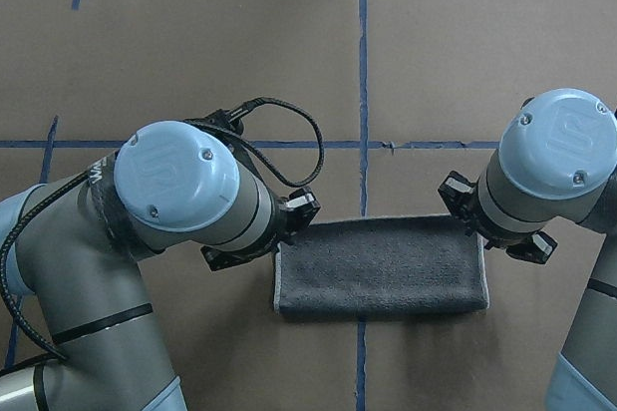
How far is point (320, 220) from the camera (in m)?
0.855
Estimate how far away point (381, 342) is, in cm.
80.7
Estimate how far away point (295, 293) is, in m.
0.812
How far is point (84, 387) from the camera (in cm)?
49.8
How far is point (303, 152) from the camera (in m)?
0.892
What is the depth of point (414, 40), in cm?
95.4
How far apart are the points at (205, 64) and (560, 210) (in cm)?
59.1
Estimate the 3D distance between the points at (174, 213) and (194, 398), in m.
0.377
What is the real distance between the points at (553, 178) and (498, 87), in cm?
48.3
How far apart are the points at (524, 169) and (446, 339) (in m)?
0.367
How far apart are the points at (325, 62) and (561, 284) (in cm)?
42.4
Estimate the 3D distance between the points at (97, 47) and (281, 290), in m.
0.433
